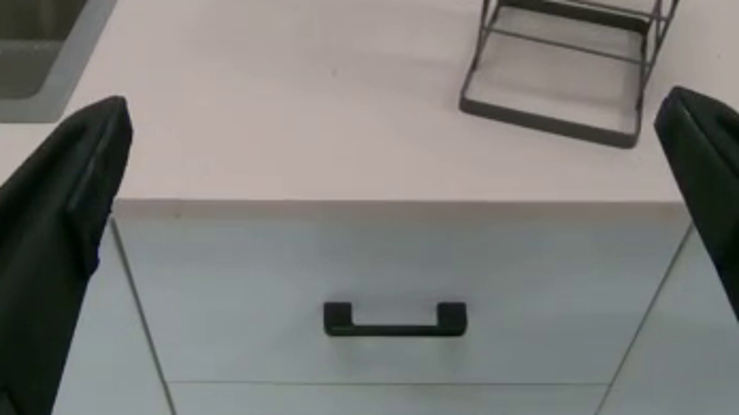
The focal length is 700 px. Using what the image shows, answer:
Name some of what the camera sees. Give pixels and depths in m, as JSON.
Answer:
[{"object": "counter", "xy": [309, 43], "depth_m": 0.509}]

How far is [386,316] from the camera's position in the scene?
0.504 meters

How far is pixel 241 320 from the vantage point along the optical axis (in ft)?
1.643

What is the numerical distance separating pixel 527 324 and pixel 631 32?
0.761ft

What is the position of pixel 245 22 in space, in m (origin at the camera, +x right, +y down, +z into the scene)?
(-0.092, -0.141, 0.528)

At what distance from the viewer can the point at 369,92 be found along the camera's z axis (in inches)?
18.59

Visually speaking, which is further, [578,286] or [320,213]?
[578,286]

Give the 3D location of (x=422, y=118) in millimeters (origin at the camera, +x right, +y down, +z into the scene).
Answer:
(36, -58, 454)

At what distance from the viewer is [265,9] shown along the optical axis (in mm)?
542

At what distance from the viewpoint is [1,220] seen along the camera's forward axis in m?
0.094

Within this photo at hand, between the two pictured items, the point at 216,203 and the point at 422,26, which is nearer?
the point at 216,203

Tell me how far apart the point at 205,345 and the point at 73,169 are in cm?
44.0

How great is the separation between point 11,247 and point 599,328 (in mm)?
492

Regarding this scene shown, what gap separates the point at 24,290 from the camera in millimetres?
86

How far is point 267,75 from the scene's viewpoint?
0.483m

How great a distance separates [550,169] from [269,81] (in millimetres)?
194

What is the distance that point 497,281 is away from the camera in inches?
18.87
